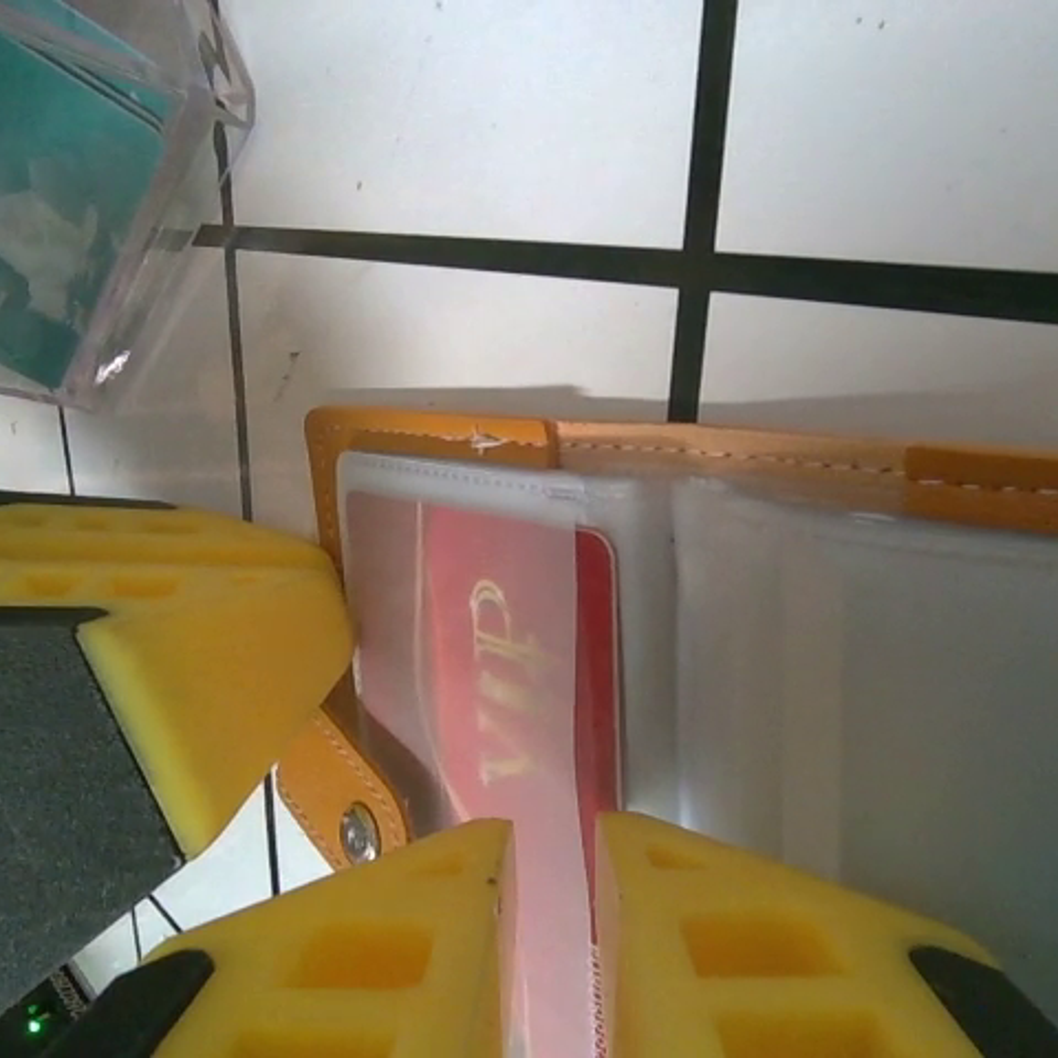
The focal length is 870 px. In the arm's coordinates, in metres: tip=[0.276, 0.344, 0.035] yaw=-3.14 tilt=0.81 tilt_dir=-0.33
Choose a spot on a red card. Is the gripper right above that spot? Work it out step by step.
Red card: at (494, 662)
Going straight down, the gripper lands at: (629, 815)
Offset right in the picture ≈ -0.022 m
Offset up in the picture ≈ 0.014 m
Picture right, in the arm's axes = (cos(yaw), sin(yaw)) = (cos(-3.14), sin(-3.14)) = (-1.000, -0.002)
Picture up, in the arm's axes = (-sin(yaw), cos(yaw)) = (0.002, -1.000)
Move = offset right × picture right + offset up × picture up = -0.022 × (-1.000, -0.002) + 0.014 × (0.002, -1.000) = (0.022, -0.014) m
Goal = tip + move = (0.276, 0.344) + (0.022, -0.014) = (0.298, 0.330) m
Length of the move = √(0.022² + (-0.014)²) = 0.026 m
Lined up (within 0.02 m)? 0.026 ≥ 0.02, so no
